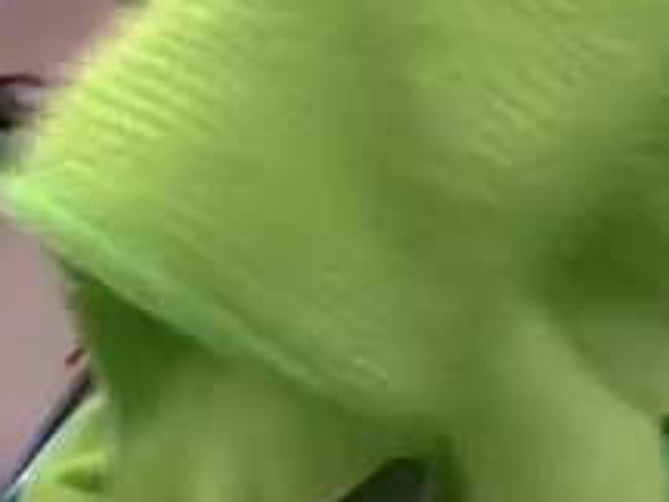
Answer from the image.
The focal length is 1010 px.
Tell me the distance from the viewpoint to the spot at (181, 131).
1: 11.3cm
2: 19.8cm
=> 1
If I'm looking through this camera, how far away is the spot at (459, 7)?
1: 6.1cm
2: 22.2cm
3: 3.2cm
4: 11.6cm
=> 4
Which is farther out, the spot at (562, 20) or the spot at (85, 44)?
1: the spot at (85, 44)
2: the spot at (562, 20)
=> 1
